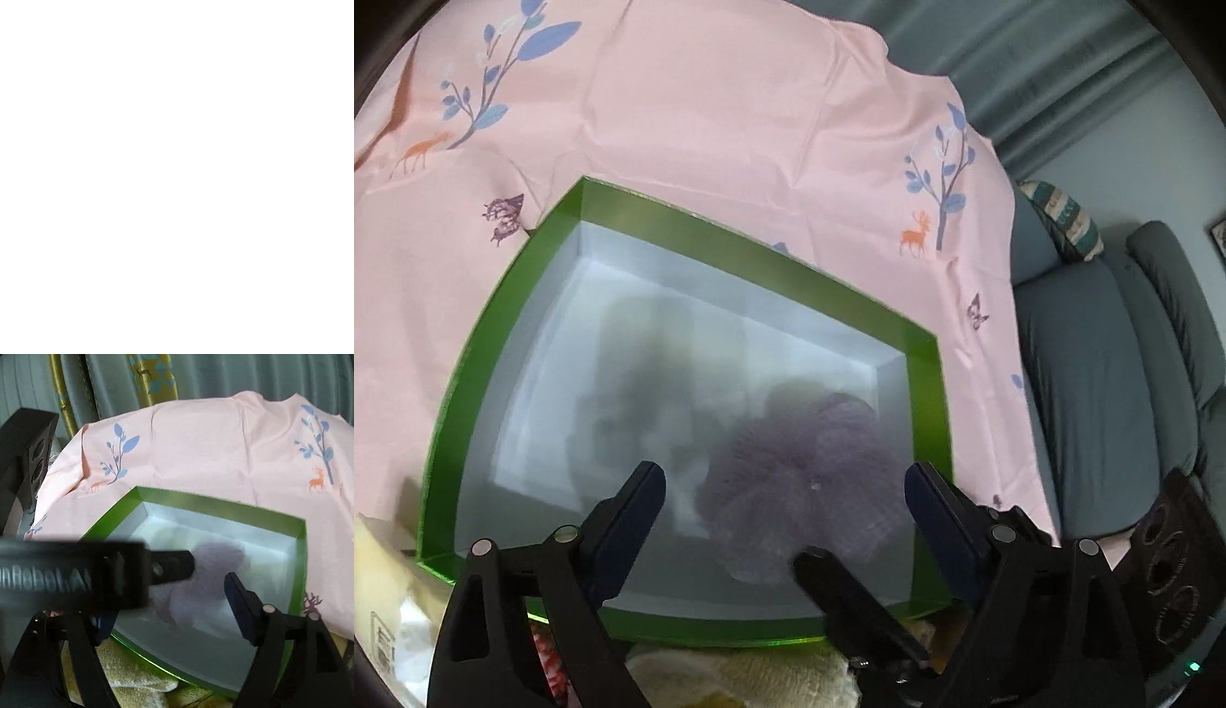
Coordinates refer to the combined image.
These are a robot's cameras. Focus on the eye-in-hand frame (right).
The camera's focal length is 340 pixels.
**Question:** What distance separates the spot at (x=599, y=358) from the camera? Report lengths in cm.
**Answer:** 17.7 cm

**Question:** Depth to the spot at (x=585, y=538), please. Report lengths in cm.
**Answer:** 6.4 cm

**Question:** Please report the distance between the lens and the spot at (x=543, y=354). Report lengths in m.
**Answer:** 0.158 m

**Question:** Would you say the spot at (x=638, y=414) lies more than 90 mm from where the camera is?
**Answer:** yes

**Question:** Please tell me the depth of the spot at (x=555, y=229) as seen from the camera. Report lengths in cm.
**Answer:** 13.1 cm

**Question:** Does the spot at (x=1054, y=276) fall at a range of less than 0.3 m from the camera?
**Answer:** no

